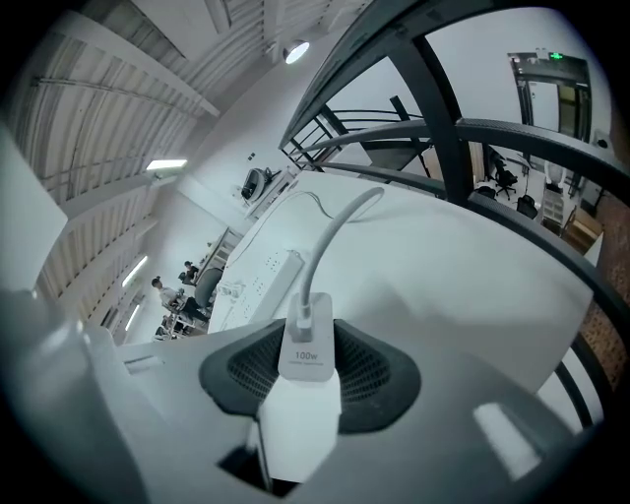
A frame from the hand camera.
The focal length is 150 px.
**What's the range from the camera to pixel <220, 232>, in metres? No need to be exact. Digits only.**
3.8

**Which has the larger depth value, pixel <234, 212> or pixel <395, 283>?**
pixel <234, 212>

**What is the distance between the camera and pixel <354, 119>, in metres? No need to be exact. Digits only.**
2.2

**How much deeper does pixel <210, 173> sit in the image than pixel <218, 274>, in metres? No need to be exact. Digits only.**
1.7

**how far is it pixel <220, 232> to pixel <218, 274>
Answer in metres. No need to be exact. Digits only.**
3.1

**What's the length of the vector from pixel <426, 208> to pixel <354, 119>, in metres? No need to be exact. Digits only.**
3.2

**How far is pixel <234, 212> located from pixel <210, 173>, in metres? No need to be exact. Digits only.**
1.1

